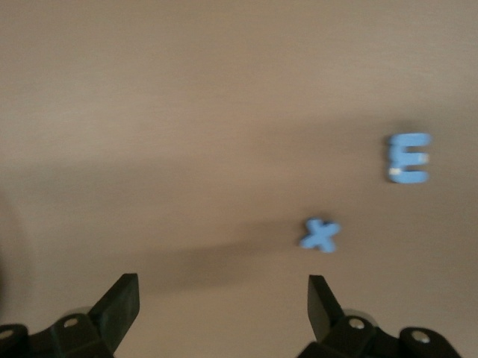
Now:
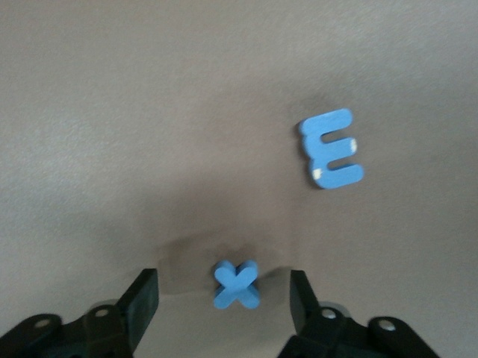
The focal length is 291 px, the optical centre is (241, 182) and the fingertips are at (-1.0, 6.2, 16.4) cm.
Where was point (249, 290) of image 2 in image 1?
[332, 239]
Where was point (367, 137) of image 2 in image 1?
[441, 153]
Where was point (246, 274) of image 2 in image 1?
[333, 227]
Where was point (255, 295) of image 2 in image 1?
[336, 243]
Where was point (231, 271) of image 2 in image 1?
[320, 224]
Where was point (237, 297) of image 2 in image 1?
[321, 242]
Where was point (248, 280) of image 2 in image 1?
[332, 232]
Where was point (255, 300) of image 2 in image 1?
[335, 246]
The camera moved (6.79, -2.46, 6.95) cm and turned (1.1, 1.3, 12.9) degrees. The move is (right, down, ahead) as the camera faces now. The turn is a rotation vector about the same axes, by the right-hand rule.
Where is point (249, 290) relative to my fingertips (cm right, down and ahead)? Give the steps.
In image 1: (332, 239)
Lens distortion: small
Corrected for the turn = (332, 239) rotated by (-1.1, -1.3, -12.9) degrees = (336, 223)
Parallax in x = 336 - 249 = 87 px
Pixels from centre = 336 - 241 = 95 px
Depth = (focal length * move right - pixels from centre * move ahead) / parallax = (291 * 6.79 - 95 * 6.95) / 87 = (1975.89 - 660.25) / 87 = 1315.64 / 87 = 15.1 cm
Right of the camera = (x - centre x) * depth / focal length = (249 - 241) * 15.1 / 291 = 0.4 cm
Down from the camera = (y - centre y) * depth / focal length = (290 - 182) * 15.1 / 291 = 5.6 cm
Offset = (right, down, depth) - fingertips = (0.4, 5.6, 15.1) - (-1.0, 6.2, 16.4) = (1.4, -0.6, -1.3) cm
Would the fingertips close on that exact spot? yes
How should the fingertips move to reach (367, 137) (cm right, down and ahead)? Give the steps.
In image 1: (441, 153)
Lens distortion: small
Corrected for the turn = (441, 153) rotated by (-1.1, -1.3, -12.9) degrees = (420, 117)
Parallax in x = 420 - 367 = 53 px
Pixels from centre = 420 - 241 = 179 px
Depth = (focal length * move right - pixels from centre * move ahead) / parallax = (291 * 6.79 - 179 * 6.95) / 53 = (1975.89 - 1244.05) / 53 = 731.84 / 53 = 13.8 cm
Right of the camera = (x - centre x) * depth / focal length = (367 - 241) * 13.8 / 291 = 6.0 cm
Down from the camera = (y - centre y) * depth / focal length = (137 - 182) * 13.8 / 291 = -2.1 cm
Offset = (right, down, depth) - fingertips = (6.0, -2.1, 13.8) - (-1.0, 6.2, 16.4) = (7.0, -8.3, -2.6) cm
Would the fingertips close on that exact spot? no
